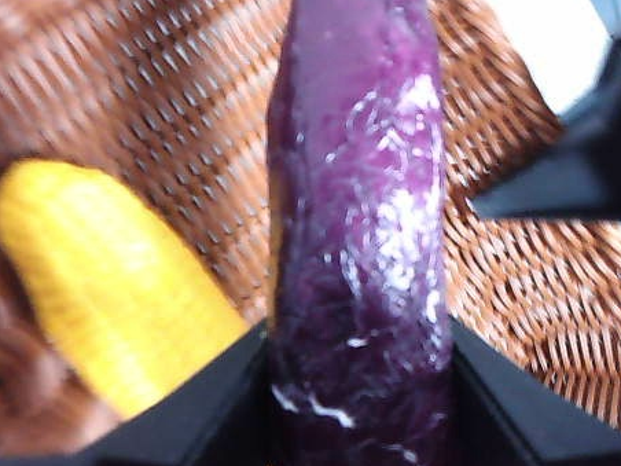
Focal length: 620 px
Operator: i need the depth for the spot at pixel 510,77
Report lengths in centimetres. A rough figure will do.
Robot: 22cm
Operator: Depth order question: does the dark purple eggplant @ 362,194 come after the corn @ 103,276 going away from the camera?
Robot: no
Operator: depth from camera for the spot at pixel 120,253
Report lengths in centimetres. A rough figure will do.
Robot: 20cm
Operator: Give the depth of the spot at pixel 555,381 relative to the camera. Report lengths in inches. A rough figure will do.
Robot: 10in
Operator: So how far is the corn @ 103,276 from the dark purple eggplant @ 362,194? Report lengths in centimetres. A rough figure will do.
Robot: 13cm
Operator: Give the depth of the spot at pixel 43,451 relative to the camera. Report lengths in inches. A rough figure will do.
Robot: 7in
